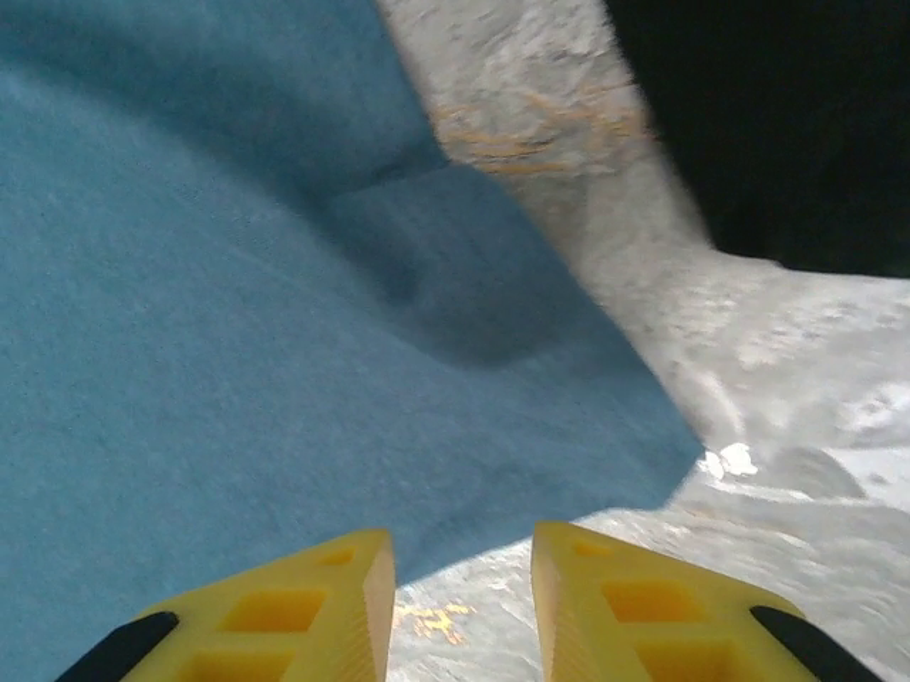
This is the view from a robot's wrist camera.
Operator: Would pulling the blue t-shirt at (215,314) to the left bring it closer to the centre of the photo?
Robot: no
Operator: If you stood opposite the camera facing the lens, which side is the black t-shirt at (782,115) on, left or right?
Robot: left
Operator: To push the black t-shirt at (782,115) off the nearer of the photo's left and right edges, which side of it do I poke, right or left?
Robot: left
